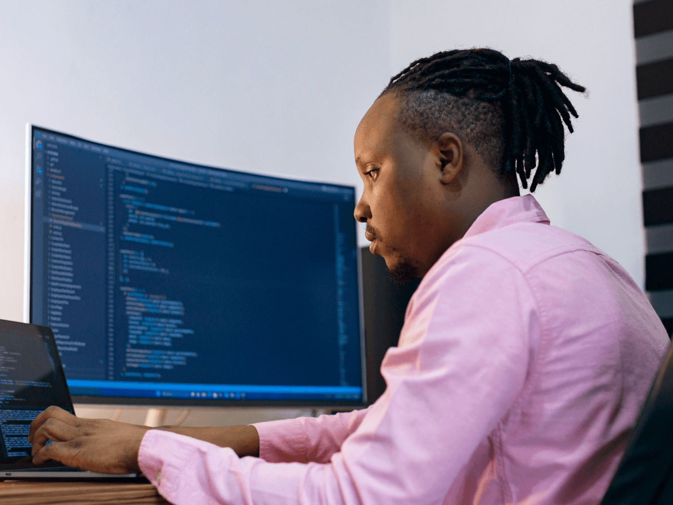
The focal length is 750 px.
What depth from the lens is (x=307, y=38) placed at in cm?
202

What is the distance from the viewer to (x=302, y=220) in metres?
1.60

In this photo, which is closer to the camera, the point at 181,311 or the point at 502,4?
the point at 181,311

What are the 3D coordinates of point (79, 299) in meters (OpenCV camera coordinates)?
(-0.42, 0.08, 1.24)

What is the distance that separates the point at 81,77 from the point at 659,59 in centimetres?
136

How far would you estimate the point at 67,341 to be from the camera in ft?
3.96

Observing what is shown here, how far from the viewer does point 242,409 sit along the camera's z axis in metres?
1.45

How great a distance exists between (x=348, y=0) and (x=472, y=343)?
5.59 ft

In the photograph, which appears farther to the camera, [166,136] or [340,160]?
[340,160]

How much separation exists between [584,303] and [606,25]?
140 cm

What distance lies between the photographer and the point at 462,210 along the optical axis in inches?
37.0

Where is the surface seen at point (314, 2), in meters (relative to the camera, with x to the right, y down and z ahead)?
(-0.06, -0.68, 2.05)

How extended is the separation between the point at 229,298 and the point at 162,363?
0.19 meters

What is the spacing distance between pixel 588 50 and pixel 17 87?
1355mm

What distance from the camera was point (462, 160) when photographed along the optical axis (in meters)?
0.94

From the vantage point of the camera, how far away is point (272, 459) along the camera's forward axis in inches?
40.1

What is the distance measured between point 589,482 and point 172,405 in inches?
32.0

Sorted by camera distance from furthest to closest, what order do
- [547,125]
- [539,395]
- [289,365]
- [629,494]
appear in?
[289,365]
[547,125]
[539,395]
[629,494]

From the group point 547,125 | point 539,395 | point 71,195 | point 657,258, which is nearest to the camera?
point 539,395

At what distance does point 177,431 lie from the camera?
3.14ft

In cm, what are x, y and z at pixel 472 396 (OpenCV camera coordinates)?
(12, 13, 66)

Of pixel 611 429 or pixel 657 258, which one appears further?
pixel 657 258

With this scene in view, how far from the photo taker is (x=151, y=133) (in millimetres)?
1649
